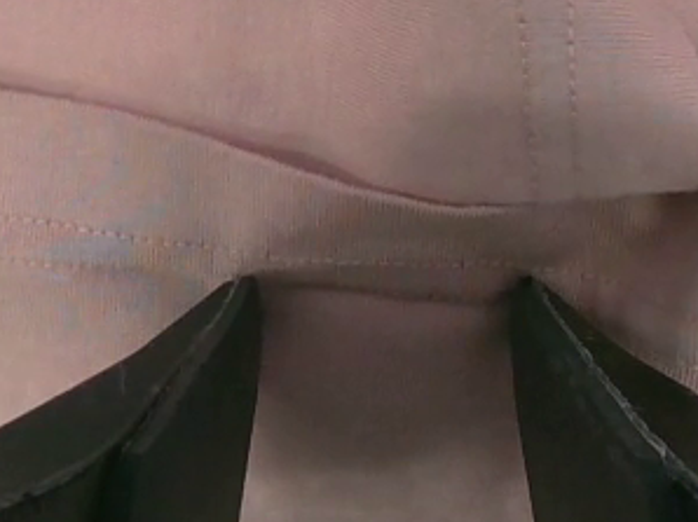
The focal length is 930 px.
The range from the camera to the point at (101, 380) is 103 millimeters.
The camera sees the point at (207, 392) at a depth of 109 millimeters.
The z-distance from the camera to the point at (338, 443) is 159 millimeters.
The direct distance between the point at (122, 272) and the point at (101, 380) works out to 53 millimeters.
